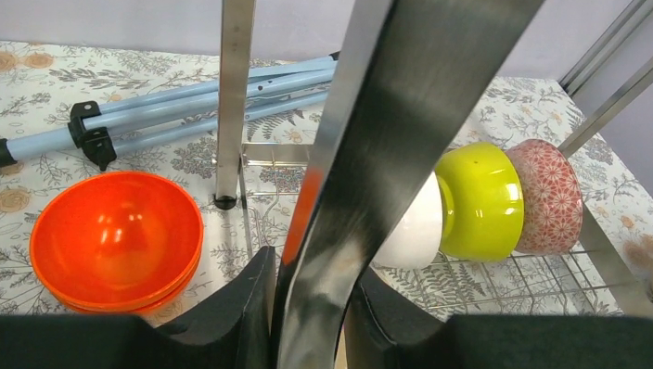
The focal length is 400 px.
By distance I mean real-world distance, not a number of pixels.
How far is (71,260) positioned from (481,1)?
0.307 meters

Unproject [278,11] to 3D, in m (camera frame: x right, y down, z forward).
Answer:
(-0.063, -0.226, 0.529)

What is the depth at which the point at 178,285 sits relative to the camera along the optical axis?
0.891 ft

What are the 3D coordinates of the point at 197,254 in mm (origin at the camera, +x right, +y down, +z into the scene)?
(-93, 51, 283)

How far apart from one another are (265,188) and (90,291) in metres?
0.205

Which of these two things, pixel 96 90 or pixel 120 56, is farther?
pixel 120 56

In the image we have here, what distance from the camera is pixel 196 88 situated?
0.424 metres

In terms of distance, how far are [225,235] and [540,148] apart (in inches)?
11.84

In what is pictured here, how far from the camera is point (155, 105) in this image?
393 millimetres

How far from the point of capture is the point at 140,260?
11.85 inches

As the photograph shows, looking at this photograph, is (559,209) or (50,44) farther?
(50,44)

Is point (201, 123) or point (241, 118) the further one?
point (201, 123)

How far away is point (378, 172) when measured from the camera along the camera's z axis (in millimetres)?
69

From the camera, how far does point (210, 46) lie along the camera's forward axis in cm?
54.6

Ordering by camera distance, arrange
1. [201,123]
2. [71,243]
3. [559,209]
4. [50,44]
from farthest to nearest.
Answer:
[50,44]
[201,123]
[559,209]
[71,243]

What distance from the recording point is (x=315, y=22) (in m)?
0.555

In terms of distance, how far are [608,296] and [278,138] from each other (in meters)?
0.429

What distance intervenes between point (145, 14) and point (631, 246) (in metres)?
0.688

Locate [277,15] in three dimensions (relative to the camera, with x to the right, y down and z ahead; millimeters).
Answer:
(-65, -223, 533)

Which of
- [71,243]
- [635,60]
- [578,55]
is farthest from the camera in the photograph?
[578,55]

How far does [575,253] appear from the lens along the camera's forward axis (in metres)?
0.489

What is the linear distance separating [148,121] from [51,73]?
167 mm

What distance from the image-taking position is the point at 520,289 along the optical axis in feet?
1.425
